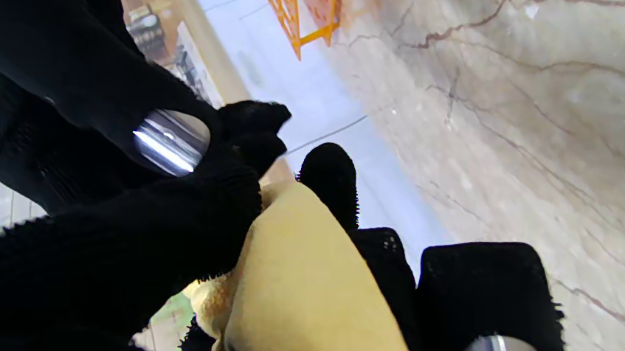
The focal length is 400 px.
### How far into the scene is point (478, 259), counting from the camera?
Around 7.7 cm.

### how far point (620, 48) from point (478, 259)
Roughly 12.2 cm.

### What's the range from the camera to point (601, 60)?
Somewhere near 15.8 cm.

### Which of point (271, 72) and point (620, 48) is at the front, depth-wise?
Point (620, 48), by the look of it.

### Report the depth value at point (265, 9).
Roughly 68.3 cm from the viewpoint.

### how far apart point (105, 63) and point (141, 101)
About 1.2 cm apart.

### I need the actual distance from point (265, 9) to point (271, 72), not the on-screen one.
Just about 14.2 cm.

